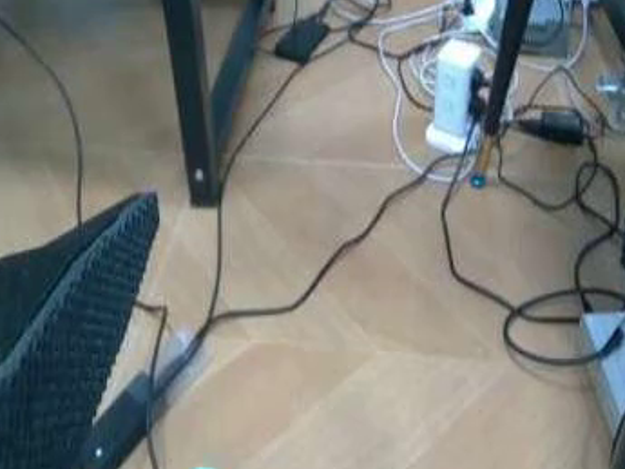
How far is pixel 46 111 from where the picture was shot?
1403mm

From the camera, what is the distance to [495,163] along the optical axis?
1.200 metres

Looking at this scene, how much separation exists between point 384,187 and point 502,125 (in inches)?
12.12

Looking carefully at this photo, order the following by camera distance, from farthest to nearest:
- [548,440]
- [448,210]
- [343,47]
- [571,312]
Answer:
[343,47] → [448,210] → [571,312] → [548,440]

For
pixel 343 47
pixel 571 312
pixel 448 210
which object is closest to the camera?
pixel 571 312

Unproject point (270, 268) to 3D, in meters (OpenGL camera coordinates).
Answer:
(-0.070, -0.045, -1.040)

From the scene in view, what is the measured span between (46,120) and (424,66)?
0.909 m

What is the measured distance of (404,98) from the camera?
1.374m

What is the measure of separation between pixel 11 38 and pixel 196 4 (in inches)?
36.38

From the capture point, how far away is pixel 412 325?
944 mm

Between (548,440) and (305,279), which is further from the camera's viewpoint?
(305,279)

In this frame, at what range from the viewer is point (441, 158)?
1.216 meters

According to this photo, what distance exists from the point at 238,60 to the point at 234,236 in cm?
42.1

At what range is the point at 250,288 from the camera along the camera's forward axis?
1012 millimetres

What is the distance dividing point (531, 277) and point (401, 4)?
0.920 meters

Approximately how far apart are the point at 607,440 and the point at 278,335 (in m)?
0.492

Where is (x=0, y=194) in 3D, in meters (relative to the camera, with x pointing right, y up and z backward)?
(-0.621, 0.061, -1.207)

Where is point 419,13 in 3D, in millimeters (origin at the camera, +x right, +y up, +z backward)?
(310, 476, -1663)

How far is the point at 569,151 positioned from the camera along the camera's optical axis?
4.006 feet

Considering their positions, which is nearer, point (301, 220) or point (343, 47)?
point (301, 220)

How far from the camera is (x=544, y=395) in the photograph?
2.769 feet

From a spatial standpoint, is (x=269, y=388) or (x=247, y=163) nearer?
(x=269, y=388)

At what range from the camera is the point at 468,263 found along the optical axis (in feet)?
3.363
